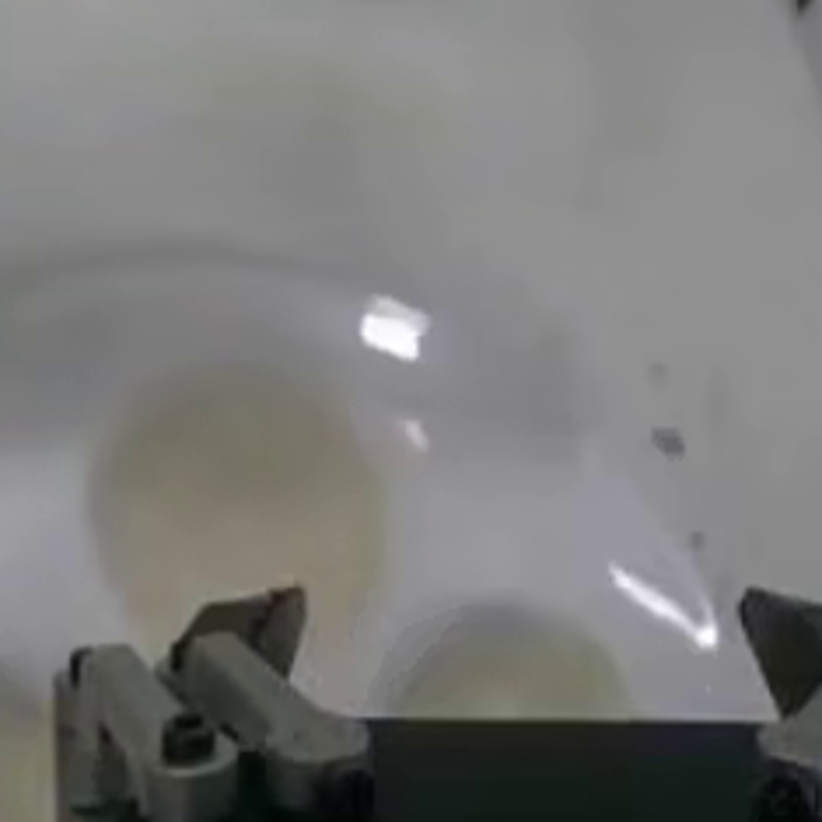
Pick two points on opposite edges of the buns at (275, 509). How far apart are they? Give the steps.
Real span ≈ 8.5 cm
Edge pixels: (91, 502), (385, 514)
Apparent span = √((385 - 91)² + (514 - 502)²) = 294 px
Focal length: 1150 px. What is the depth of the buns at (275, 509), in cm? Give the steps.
Distance = focal length × real span / apparent span = 1150 × 8.5 / 294 = 33.2 cm
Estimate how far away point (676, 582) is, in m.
0.385
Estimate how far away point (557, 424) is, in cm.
38.2
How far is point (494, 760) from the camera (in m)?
0.154
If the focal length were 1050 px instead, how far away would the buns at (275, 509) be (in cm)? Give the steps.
Distance = focal length × real span / apparent span = 1050 × 8.5 / 294 = 30.4 cm
